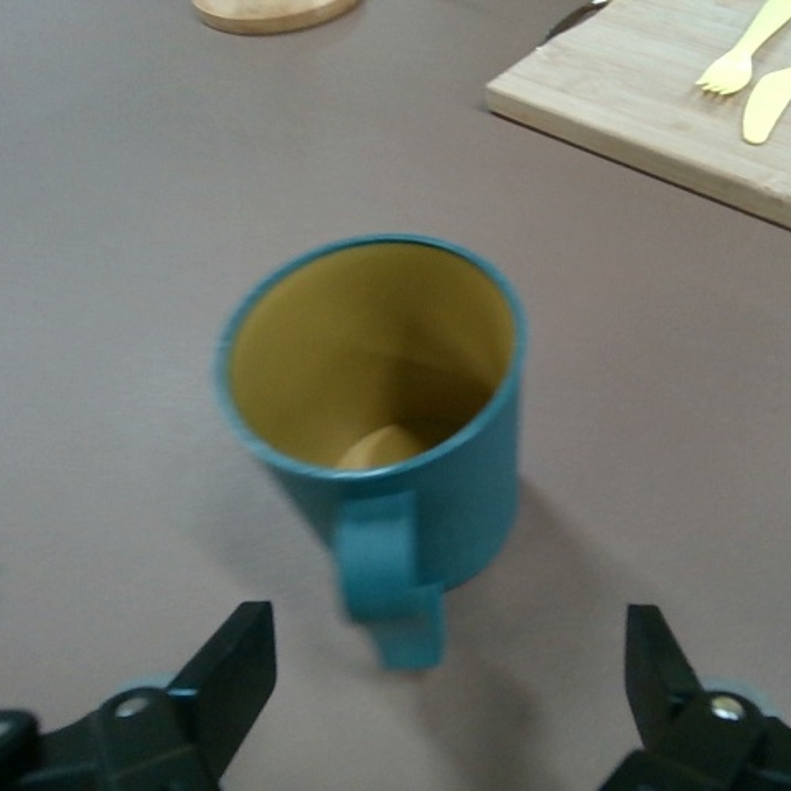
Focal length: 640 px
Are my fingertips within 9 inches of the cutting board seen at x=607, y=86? Nope
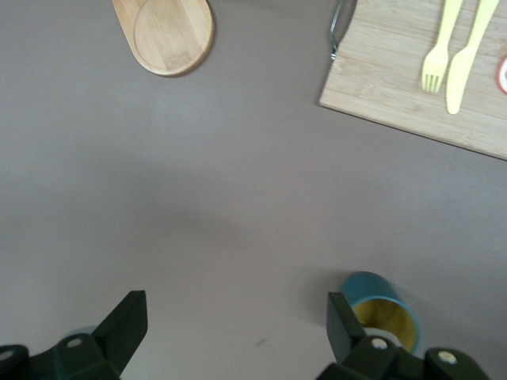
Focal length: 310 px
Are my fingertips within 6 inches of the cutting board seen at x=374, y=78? Nope
